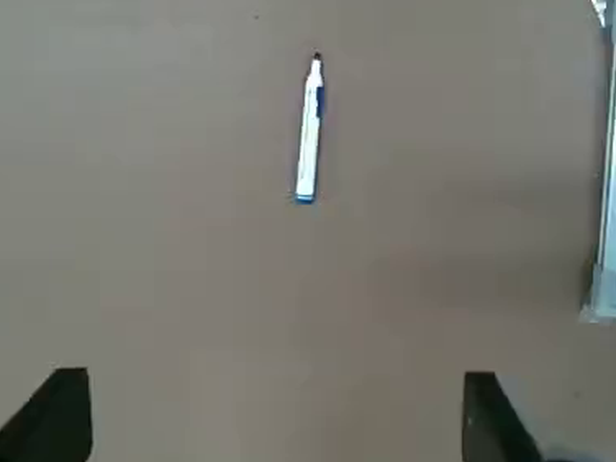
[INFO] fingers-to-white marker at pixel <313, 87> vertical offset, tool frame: 7.5 cm up
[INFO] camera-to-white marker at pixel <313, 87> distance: 57.6 cm
